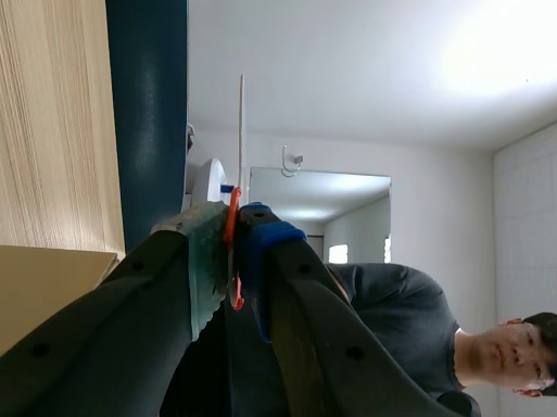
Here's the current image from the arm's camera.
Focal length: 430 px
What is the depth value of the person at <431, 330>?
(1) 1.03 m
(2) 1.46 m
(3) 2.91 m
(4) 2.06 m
1

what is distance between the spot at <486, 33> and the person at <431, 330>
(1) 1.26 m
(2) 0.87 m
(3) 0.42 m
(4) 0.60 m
1

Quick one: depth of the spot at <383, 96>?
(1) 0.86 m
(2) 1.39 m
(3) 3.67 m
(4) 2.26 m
4

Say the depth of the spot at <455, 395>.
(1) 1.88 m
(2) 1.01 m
2

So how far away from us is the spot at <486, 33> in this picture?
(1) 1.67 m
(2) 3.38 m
1

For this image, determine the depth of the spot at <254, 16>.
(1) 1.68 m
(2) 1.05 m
1

